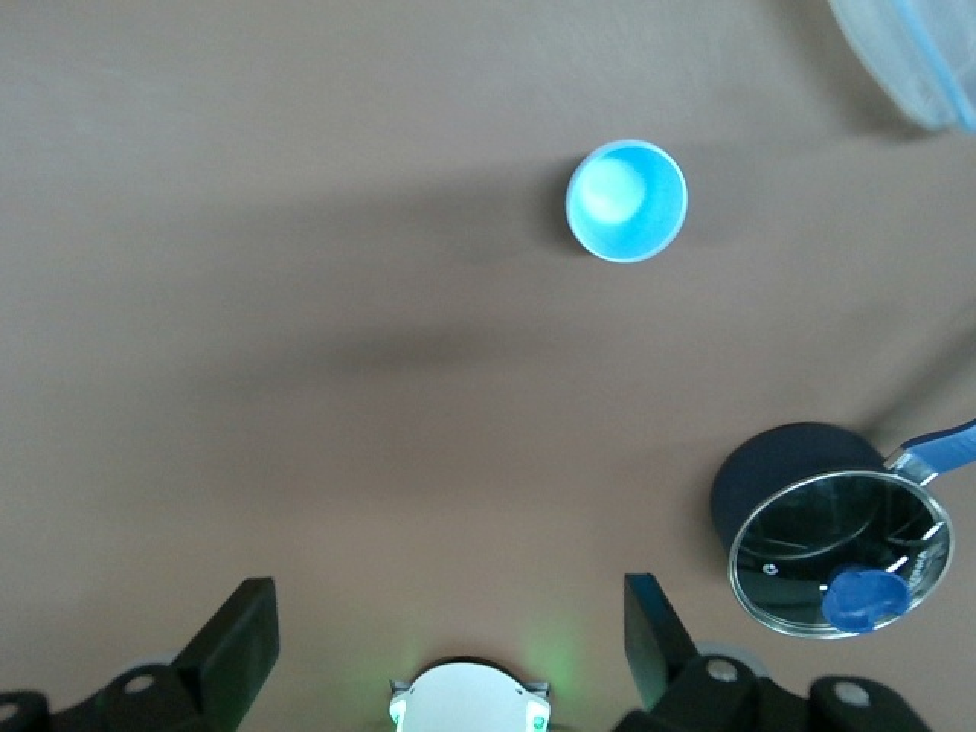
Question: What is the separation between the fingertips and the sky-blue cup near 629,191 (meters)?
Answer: 0.356m

